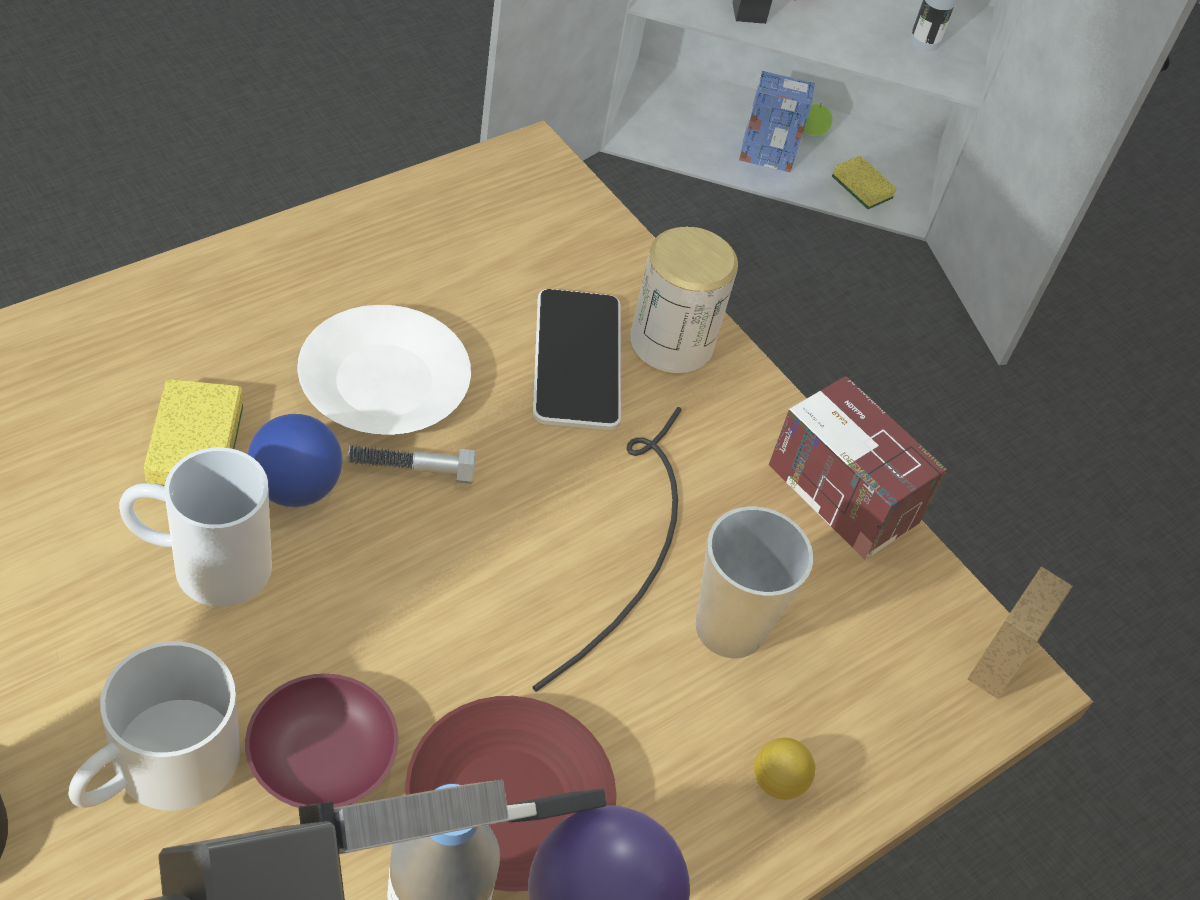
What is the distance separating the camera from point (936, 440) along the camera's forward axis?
7.878 feet

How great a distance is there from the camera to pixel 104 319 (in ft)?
4.15

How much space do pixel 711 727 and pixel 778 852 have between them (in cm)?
10.2

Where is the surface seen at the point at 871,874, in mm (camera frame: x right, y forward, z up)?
(343, 1929, -536)

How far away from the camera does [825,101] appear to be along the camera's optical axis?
2.87 m

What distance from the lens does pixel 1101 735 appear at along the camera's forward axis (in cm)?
210.5

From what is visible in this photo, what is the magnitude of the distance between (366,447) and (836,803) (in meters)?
0.45

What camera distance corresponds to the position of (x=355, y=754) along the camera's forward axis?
3.444 ft

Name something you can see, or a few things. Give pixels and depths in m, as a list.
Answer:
- ball (784,768): 1.049 m

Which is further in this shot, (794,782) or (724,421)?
(724,421)

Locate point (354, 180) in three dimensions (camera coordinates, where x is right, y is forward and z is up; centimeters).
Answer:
(-41.5, 258.2, 45.6)

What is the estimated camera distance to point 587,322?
1328mm

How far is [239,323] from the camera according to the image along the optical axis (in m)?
1.28

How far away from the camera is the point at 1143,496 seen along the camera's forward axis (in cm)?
238.9

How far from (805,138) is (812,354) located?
535 mm

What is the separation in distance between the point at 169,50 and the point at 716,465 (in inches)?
72.76

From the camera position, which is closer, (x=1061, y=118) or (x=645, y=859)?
(x=645, y=859)

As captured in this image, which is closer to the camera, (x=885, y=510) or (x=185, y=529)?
(x=185, y=529)
